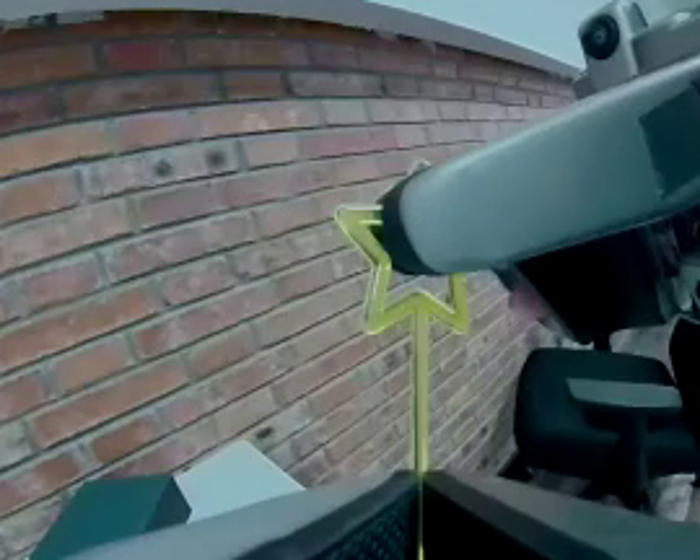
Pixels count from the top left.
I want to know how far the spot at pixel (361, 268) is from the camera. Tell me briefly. Relative to the camera, the spot at pixel (361, 268) sits at a depth of 79.0 cm.
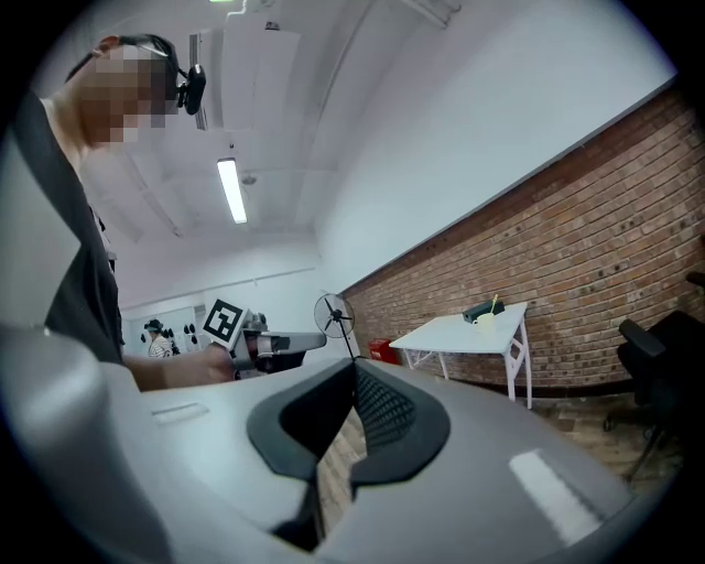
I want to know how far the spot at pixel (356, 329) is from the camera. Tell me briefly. Relative to the camera, the spot at pixel (356, 329) sits at a depth of 311.5 cm.
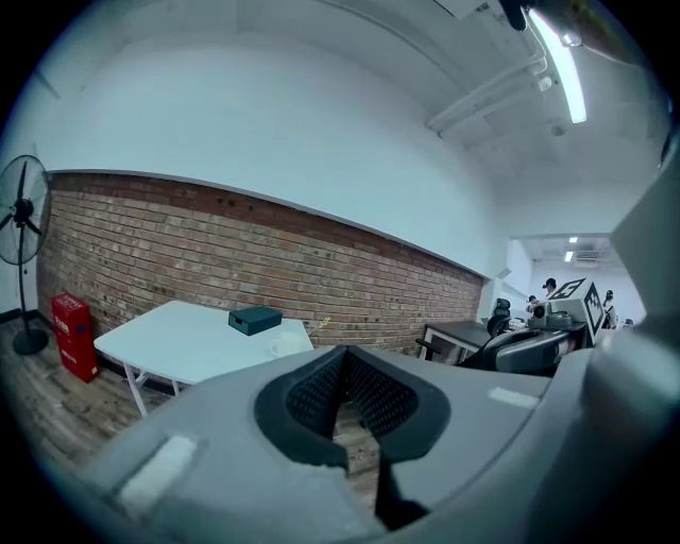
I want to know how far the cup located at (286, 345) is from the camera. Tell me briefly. Relative to the camera, the cup located at (286, 345) sits at a depth of 51.3 cm.
